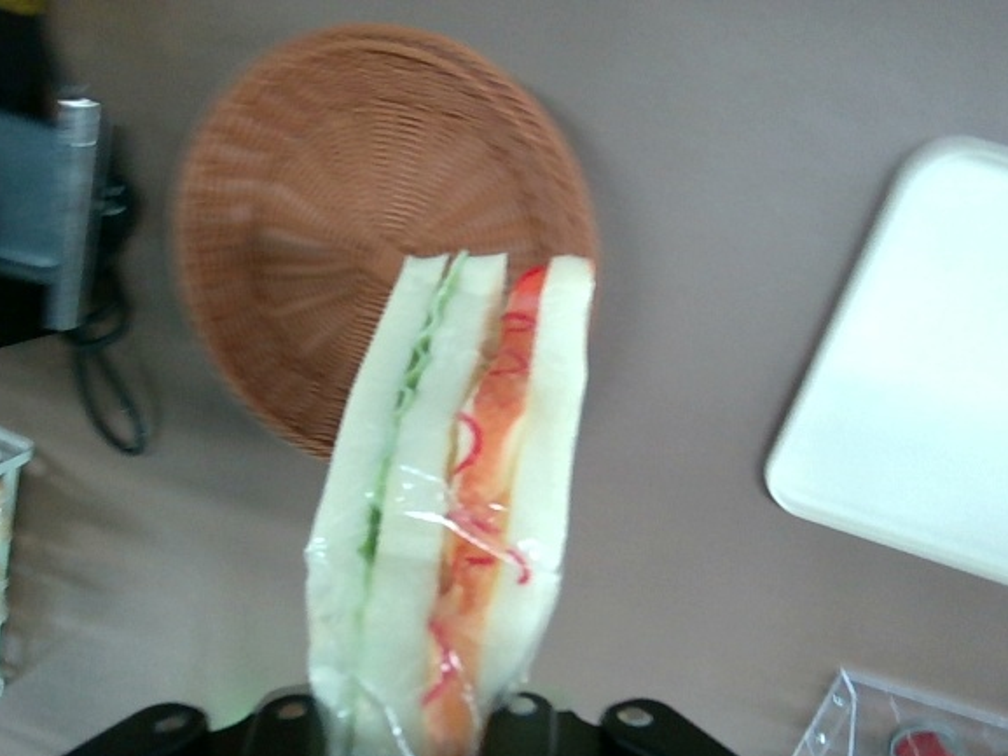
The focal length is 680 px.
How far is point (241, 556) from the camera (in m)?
0.62
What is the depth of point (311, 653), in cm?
12.1
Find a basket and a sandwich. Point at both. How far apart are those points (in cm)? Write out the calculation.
Basket: pixel (341, 194), depth ≈ 47.9 cm
Sandwich: pixel (448, 526), depth ≈ 12.1 cm
Gap in the image plane ≈ 21.1 cm
Depth gap = 47.9 - 12.1 = 35.8 cm
Straight-line distance = sqrt(gap in the image plane^2 + depth gap^2) = sqrt(21.1^2 + 35.8^2) = 41.6 cm
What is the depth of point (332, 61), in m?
0.42
